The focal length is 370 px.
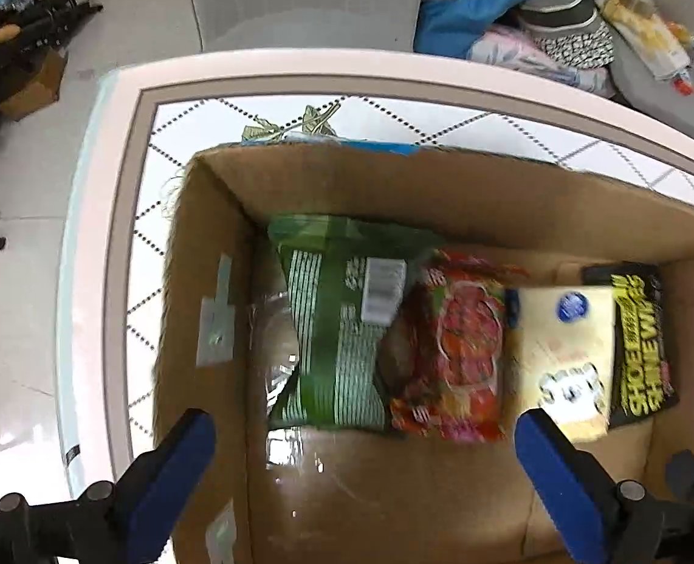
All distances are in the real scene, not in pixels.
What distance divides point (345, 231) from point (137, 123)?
205mm

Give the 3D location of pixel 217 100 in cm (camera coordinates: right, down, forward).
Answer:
(-9.9, -13.9, 24.8)

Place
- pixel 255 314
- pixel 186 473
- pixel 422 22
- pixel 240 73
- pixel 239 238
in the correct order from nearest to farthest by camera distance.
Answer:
1. pixel 186 473
2. pixel 239 238
3. pixel 255 314
4. pixel 240 73
5. pixel 422 22

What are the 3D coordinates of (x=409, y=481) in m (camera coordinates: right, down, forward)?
(0.040, 0.131, 0.218)

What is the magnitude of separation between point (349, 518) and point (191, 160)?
23.0cm

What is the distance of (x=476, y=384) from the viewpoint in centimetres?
19.4

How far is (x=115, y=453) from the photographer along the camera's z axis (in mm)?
225

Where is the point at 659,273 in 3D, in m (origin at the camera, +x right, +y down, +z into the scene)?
(0.254, -0.011, 0.226)

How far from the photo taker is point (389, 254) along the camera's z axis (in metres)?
0.181

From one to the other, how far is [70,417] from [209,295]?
203 millimetres

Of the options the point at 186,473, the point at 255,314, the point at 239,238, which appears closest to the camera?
the point at 186,473

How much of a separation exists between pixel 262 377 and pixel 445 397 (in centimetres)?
11.2

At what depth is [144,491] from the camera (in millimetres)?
65

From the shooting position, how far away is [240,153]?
0.132 m

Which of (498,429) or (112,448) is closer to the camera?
(498,429)

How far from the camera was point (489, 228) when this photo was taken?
0.201m

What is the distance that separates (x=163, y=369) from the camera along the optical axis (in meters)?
0.124

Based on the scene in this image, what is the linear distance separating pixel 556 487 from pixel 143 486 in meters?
0.099

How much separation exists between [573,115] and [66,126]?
1.523 metres

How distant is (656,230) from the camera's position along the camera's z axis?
6.39 inches

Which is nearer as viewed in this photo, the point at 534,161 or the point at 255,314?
the point at 534,161

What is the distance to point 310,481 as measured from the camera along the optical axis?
21.7 cm

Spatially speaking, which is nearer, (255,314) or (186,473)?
(186,473)
